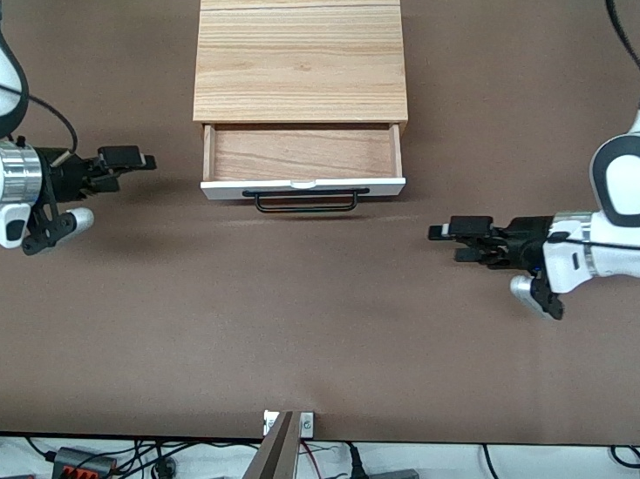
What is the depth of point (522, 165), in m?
1.114
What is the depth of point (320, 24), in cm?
97.2
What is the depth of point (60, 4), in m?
1.239
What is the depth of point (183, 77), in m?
1.182
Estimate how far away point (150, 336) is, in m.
1.013
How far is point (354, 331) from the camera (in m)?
1.016
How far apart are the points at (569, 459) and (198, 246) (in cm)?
73.7
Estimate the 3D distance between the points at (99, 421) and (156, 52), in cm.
71.3
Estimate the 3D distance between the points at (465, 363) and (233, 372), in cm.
40.7
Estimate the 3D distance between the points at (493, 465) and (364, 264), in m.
0.390
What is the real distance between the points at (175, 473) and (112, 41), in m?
0.844
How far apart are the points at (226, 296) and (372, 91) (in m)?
0.452
